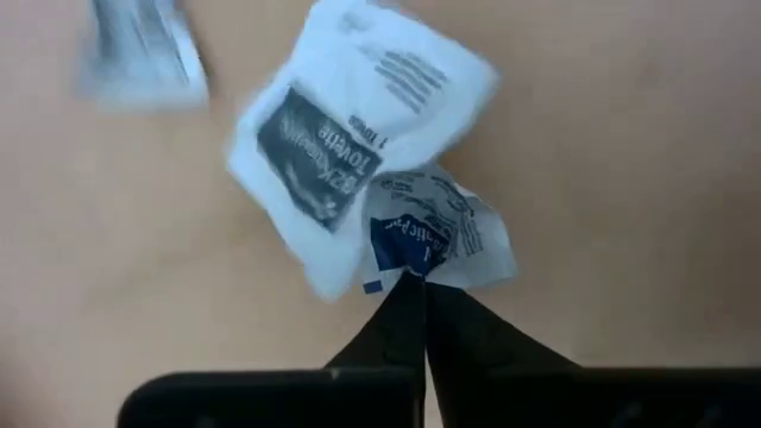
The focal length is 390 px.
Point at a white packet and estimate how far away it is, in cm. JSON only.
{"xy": [378, 93], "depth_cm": 8.3}
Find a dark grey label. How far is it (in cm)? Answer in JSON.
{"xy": [324, 164], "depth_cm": 8.9}
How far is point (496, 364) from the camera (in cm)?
5.8
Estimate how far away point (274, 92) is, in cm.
9.0
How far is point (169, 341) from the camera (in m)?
0.120
